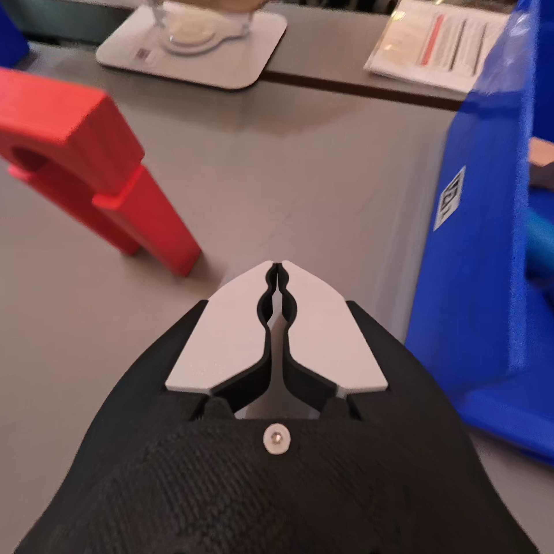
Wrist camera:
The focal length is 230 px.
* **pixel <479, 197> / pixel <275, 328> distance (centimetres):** 15.0
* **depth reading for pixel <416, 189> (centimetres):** 22.1
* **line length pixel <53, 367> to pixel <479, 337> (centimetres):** 26.0
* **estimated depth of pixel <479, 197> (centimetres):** 12.9
